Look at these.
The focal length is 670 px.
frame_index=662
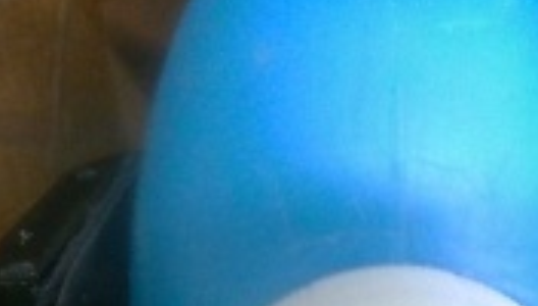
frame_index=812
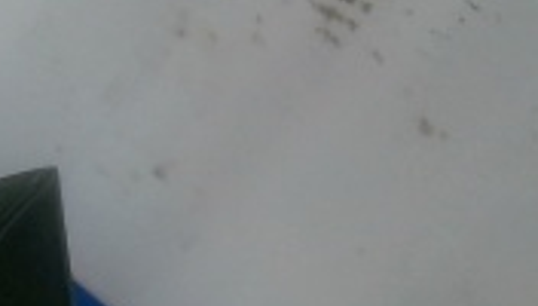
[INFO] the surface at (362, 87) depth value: 34.2 cm
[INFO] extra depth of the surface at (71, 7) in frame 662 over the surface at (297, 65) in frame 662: 4.8 cm
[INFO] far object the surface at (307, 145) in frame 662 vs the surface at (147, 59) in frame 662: The surface at (147, 59) in frame 662
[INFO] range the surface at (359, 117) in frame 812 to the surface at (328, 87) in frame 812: 2.2 cm
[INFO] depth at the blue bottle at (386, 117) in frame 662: 6.5 cm
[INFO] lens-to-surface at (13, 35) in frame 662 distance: 9.6 cm
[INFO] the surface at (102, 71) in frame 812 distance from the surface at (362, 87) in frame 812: 14.0 cm
